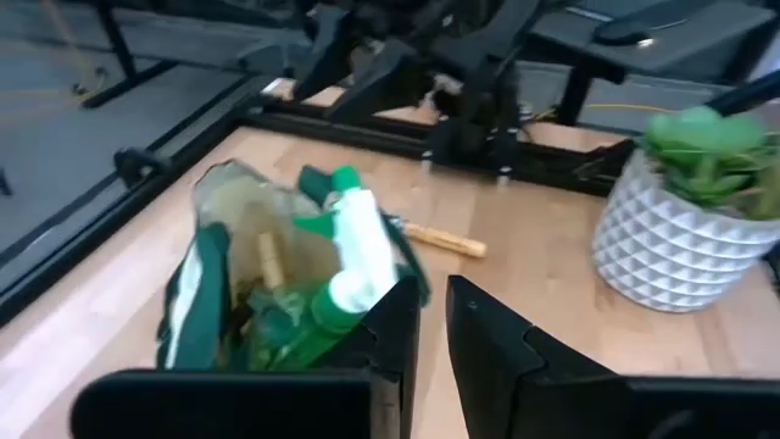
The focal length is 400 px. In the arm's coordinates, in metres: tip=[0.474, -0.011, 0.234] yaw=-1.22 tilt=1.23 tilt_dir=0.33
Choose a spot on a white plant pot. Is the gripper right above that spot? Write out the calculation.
White plant pot: at (675, 250)
Where the gripper would land: below the picture
Offset right in the picture ≈ 0.241 m
Offset up in the picture ≈ 0.173 m
Picture right, in the arm's axes = (cos(yaw), sin(yaw)) = (cos(-1.22), sin(-1.22)) = (0.344, -0.939)
Picture up, in the arm's axes = (-sin(yaw), cos(yaw)) = (0.939, 0.344)
Move = offset right × picture right + offset up × picture up = 0.241 × (0.344, -0.939) + 0.173 × (0.939, 0.344) = (0.245, -0.167) m
Target = tip + move = (0.474, -0.011) + (0.245, -0.167) = (0.719, -0.178) m
Distance to move = √(0.245² + (-0.167)²) = 0.297 m
Lined up (within 0.02 m)? 0.297 ≥ 0.02, so no
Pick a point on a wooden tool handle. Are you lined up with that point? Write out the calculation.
Wooden tool handle: at (469, 248)
Where the gripper would land: below the picture
Offset right in the picture ≈ 0.083 m
Offset up in the picture ≈ 0.239 m
Picture right, in the arm's axes = (cos(yaw), sin(yaw)) = (cos(-1.22), sin(-1.22)) = (0.344, -0.939)
Picture up, in the arm's axes = (-sin(yaw), cos(yaw)) = (0.939, 0.344)
Move = offset right × picture right + offset up × picture up = 0.083 × (0.344, -0.939) + 0.239 × (0.939, 0.344) = (0.253, 0.004) m
Target = tip + move = (0.474, -0.011) + (0.253, 0.004) = (0.727, -0.007) m
Distance to move = √(0.253² + 0.004²) = 0.253 m
Lined up (within 0.02 m)? 0.253 ≥ 0.02, so no
